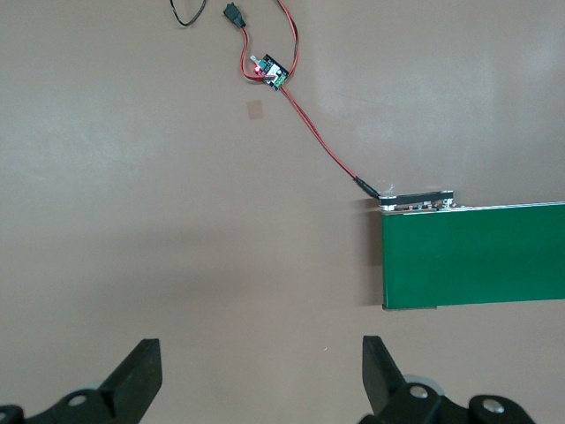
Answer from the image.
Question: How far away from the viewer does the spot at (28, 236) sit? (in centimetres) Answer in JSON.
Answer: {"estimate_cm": 61}

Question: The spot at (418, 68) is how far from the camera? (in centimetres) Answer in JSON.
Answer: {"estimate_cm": 54}

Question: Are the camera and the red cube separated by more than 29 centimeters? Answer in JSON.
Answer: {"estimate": null}

